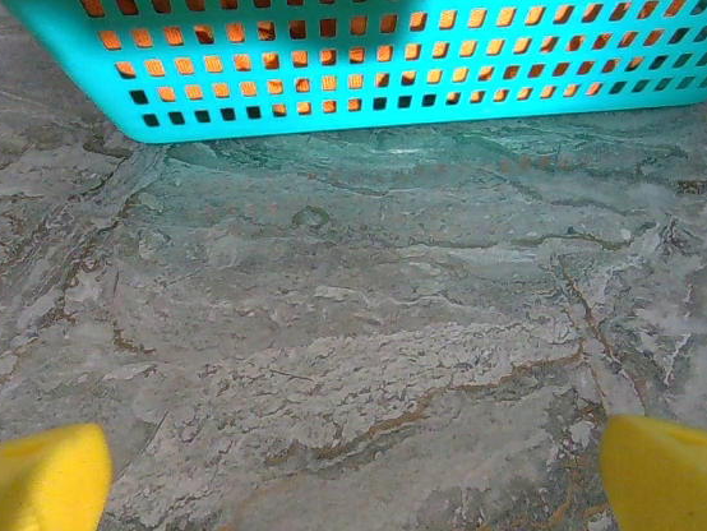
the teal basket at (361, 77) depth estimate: 0.193 m
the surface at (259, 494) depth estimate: 0.139 m
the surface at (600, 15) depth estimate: 0.177 m
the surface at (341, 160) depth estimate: 0.218 m
